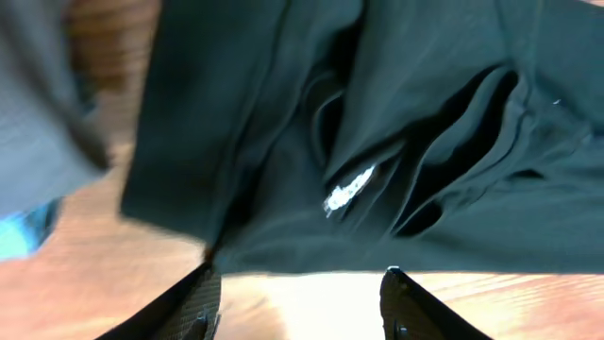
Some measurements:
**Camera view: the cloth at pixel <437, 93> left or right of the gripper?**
right

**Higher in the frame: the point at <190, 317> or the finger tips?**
the finger tips

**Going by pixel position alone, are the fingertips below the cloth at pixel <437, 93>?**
yes

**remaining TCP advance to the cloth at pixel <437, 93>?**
12.5 centimeters

